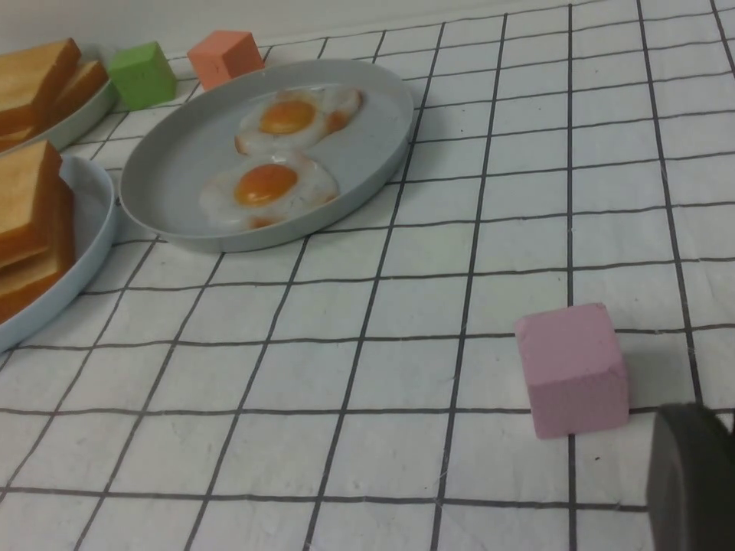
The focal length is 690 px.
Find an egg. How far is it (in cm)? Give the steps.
Location: (299, 115)
Endpoints: (239, 127), (356, 111)
Span in pixels = sqrt((356 - 239)**2 + (127 - 111)**2) = 118 px
Physical span ~ 8.3 cm
Depth = focal length * physical span / span in pixels = 690 * 8.3 / 118 = 48.5 cm
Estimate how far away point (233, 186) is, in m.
0.421
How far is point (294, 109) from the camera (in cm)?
47.0
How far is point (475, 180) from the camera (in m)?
0.389
